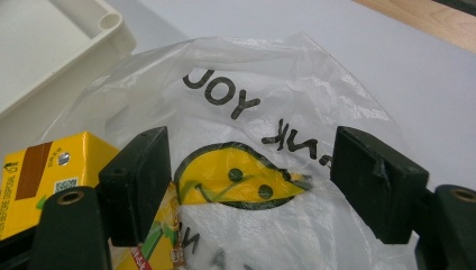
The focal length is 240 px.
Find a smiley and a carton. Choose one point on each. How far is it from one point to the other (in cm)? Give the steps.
Smiley: pixel (250, 186), depth ≈ 19.3 cm
Carton: pixel (38, 173), depth ≈ 10.2 cm
Offset across the image ≈ 9.7 cm
Depth offset = 19.3 − 10.2 = 9.1 cm
Distance = √(offset across the image² + depth offset²) = √(9.7² + 9.1²) = 13.3 cm
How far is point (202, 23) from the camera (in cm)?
27.5
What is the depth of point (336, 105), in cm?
16.1
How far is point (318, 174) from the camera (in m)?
0.19
